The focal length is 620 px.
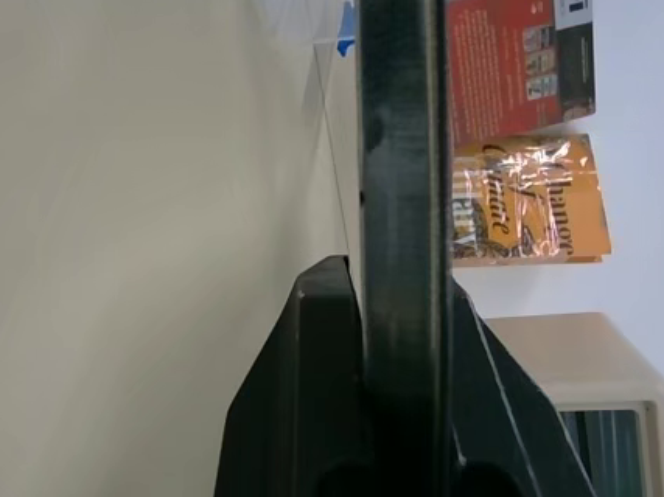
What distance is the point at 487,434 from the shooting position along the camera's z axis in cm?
6.3

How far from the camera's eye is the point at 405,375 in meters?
0.060

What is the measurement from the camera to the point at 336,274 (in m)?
0.086

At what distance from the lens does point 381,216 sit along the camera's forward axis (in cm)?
5.8

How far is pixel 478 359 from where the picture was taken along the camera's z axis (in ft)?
0.233

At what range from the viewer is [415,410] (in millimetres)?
60

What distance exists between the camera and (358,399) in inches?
2.53

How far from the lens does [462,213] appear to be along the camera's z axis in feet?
1.639

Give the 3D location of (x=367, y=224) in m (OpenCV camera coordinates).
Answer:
(0.003, -0.002, 0.059)

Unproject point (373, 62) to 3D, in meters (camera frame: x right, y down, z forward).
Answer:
(0.004, -0.018, 0.059)

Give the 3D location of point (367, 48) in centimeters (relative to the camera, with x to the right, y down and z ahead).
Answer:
(0.3, -2.0, 5.9)

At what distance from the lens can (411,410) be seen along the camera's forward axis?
0.199 ft
